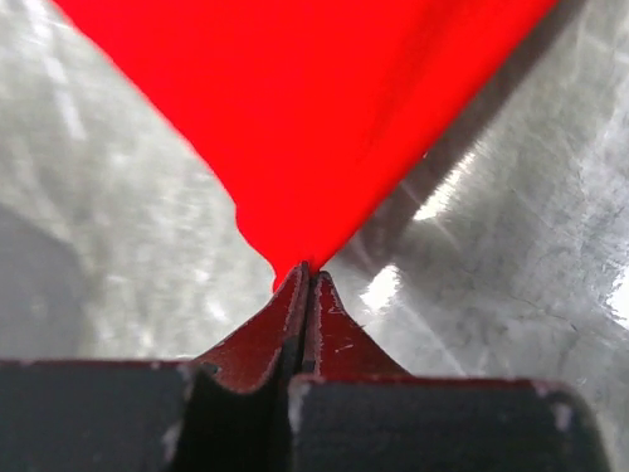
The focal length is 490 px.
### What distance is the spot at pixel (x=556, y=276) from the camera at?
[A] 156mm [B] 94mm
A

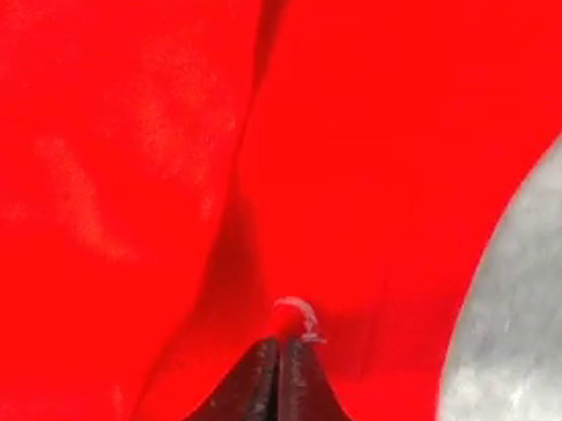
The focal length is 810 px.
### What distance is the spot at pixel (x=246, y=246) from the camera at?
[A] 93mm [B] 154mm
B

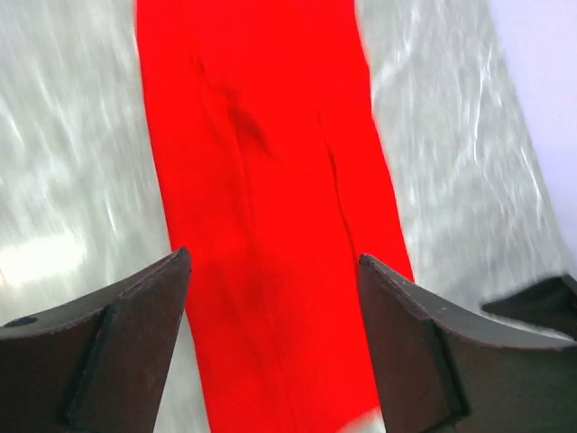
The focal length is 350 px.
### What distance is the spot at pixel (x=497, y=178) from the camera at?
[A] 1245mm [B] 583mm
B

